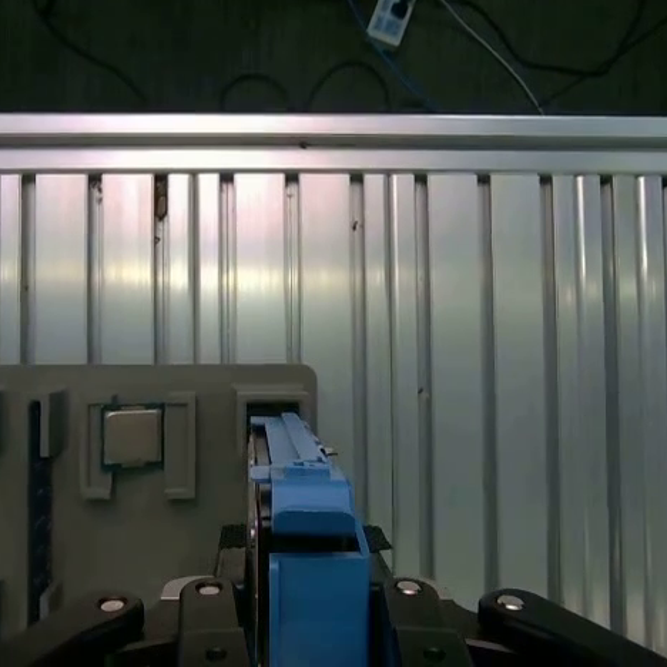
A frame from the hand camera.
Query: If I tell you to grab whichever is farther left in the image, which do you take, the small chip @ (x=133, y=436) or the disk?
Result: the small chip
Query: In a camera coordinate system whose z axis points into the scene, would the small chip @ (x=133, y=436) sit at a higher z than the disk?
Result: yes
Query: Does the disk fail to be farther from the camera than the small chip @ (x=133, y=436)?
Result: yes
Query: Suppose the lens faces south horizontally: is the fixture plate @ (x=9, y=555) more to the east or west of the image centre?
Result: east
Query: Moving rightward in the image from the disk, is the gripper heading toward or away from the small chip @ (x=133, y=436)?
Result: away from
